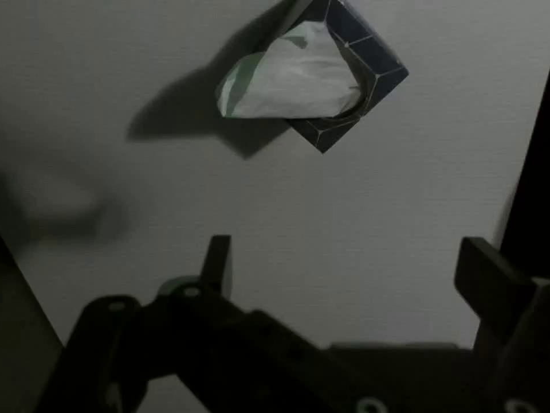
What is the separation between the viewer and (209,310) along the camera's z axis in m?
0.107

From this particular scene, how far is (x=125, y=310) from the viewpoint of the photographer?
105 mm

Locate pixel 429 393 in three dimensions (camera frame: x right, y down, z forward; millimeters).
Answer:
(31, 37, 85)

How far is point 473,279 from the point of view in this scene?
5.93 inches

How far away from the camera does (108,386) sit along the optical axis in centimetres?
8.2

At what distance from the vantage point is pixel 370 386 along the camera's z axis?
75 millimetres

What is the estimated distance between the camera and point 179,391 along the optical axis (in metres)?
0.607

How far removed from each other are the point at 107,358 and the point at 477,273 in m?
0.121

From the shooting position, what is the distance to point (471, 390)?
87 mm

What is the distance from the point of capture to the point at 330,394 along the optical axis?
2.84 inches

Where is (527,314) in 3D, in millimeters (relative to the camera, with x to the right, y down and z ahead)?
(64, 27, 109)

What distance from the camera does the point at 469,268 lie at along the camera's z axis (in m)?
0.154

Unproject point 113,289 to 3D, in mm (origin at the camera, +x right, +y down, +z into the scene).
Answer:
(-195, 101, 501)
